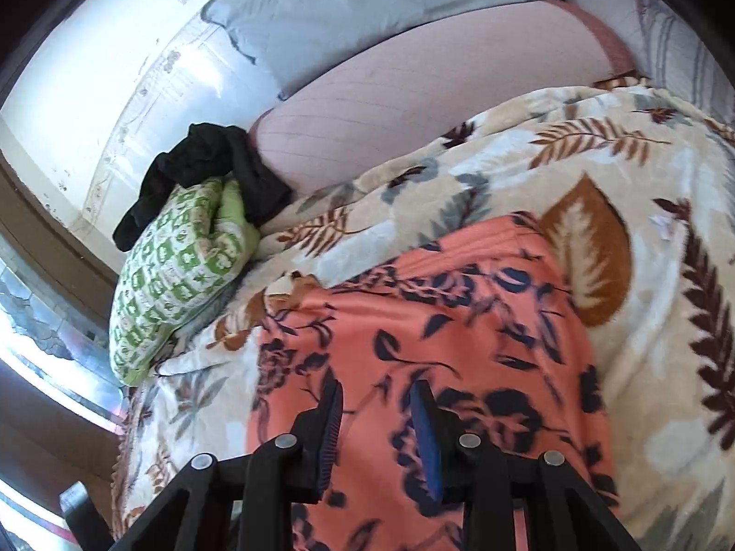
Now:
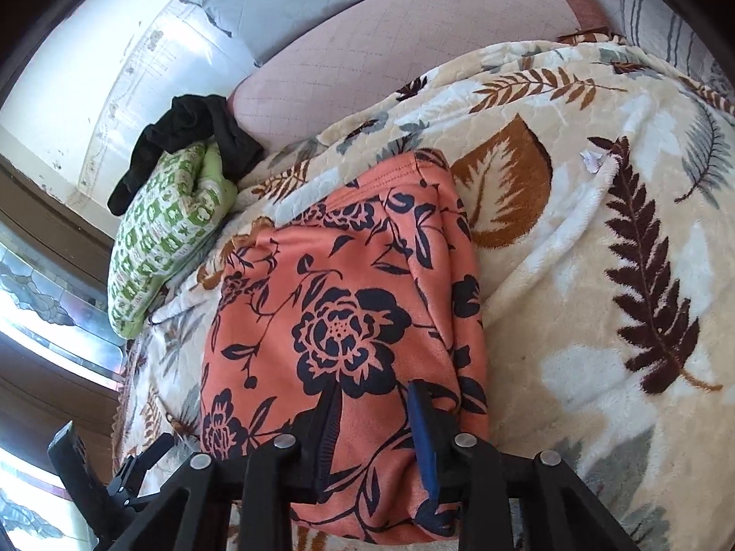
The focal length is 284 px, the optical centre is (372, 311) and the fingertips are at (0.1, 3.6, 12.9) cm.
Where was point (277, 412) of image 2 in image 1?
[384, 537]
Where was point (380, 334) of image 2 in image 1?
[515, 444]
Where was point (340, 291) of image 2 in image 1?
[459, 393]
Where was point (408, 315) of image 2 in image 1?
[540, 417]
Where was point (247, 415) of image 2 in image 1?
[339, 540]
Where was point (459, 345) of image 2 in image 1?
[589, 442]
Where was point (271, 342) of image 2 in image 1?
[358, 449]
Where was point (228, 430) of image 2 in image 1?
out of view
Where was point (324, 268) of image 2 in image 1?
[423, 358]
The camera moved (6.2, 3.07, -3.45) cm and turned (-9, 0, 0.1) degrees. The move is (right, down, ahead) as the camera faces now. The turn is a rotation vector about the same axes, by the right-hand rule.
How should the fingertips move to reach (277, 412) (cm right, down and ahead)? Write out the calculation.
Same point in image 1: (384, 537)
Lens distortion: too large to triangulate
Depth ≈ 15.2 cm
Right of the camera ≈ -5.5 cm
Down from the camera ≈ 5.9 cm
From the fingertips = (right, down, depth) − fingertips = (-5.5, 5.9, 15.2) − (0.1, 3.6, 12.9) = (-5.6, 2.3, 2.3) cm
If I closed now, would that point be between the fingertips? no
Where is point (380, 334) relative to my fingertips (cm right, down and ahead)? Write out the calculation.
Same point in image 1: (515, 444)
Lens distortion: too large to triangulate
Depth ≈ 14.6 cm
Right of the camera = (x − centre x) × depth / focal length = (380 − 372) × 14.6 / 284 = 0.4 cm
Down from the camera = (y − centre y) × depth / focal length = (334 − 311) × 14.6 / 284 = 1.2 cm
From the fingertips = (right, down, depth) − fingertips = (0.4, 1.2, 14.6) − (0.1, 3.6, 12.9) = (0.3, -2.4, 1.7) cm
If I closed now, would that point be between the fingertips? no
